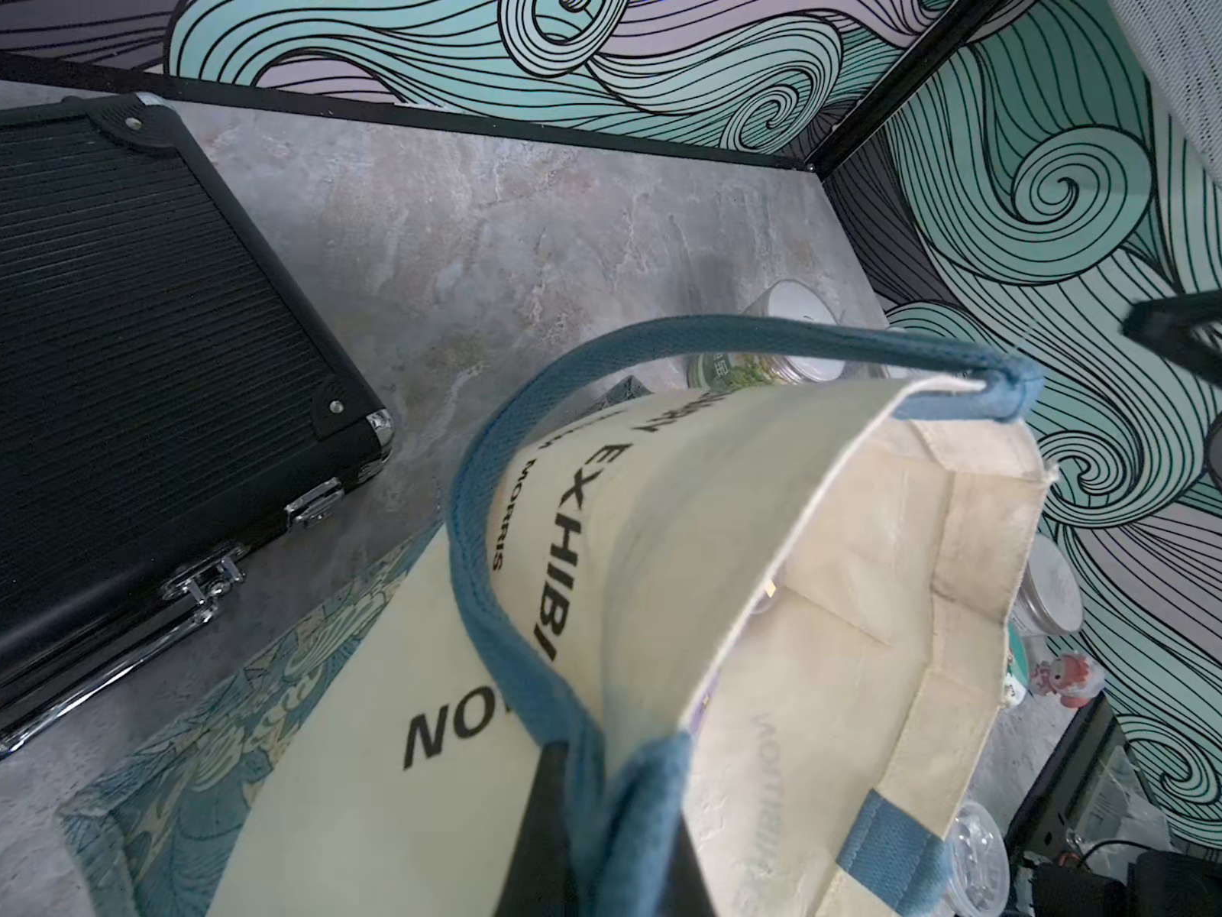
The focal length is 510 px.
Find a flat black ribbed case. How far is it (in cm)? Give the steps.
Location: (69, 358)
Endpoints: (132, 96), (132, 672)
Size in pixels = 672 - 96 = 576 px
Actual size ≈ 25.5 cm
Depth = focal length × actual size / size in pixels = 510 × 25.5 / 576 = 22.6 cm
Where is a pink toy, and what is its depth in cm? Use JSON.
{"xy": [1064, 675], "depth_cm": 54.0}
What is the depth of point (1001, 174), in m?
0.61
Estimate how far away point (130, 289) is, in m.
0.23
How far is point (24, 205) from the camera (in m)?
0.22
